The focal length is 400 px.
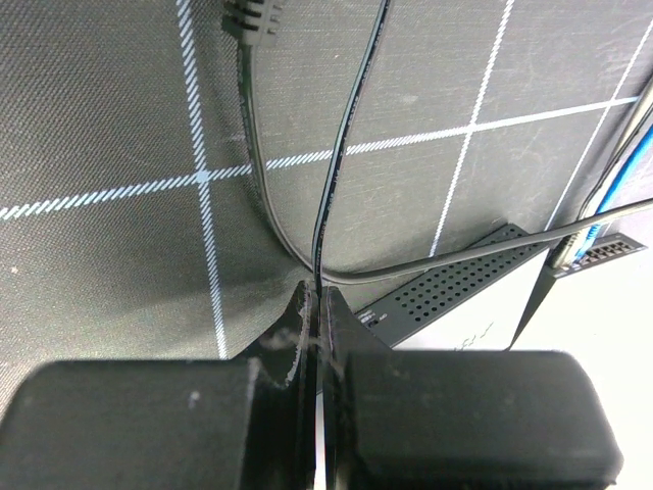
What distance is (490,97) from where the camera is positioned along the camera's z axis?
15.5 cm

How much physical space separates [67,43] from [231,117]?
0.038 m

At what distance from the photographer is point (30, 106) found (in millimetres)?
81

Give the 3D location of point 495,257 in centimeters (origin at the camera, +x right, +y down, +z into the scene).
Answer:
(8.7, 0.5, 20.6)

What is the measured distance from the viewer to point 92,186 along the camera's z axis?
0.315 feet

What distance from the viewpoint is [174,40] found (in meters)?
0.088

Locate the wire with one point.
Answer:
[334,154]

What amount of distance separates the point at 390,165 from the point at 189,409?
0.420 feet

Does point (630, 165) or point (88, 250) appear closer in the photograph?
point (88, 250)

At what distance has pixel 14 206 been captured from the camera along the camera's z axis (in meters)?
0.090

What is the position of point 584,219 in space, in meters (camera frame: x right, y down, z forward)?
(0.159, -0.017, 0.246)

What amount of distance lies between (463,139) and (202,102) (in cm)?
10.6

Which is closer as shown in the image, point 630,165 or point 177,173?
point 177,173

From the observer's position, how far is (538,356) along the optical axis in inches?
1.37

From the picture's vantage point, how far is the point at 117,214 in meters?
0.103

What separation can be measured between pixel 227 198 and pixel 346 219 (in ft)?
0.163

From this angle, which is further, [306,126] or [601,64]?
[601,64]

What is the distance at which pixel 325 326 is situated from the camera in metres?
0.103
